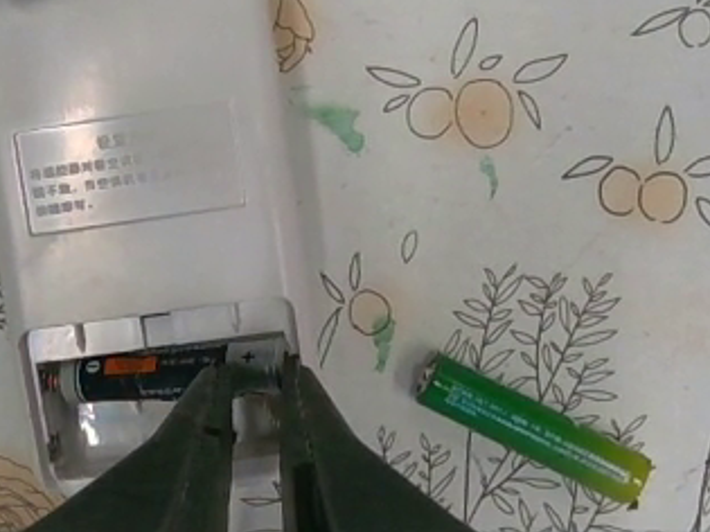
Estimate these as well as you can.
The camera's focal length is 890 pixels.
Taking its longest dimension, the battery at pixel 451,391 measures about 4.4 cm.
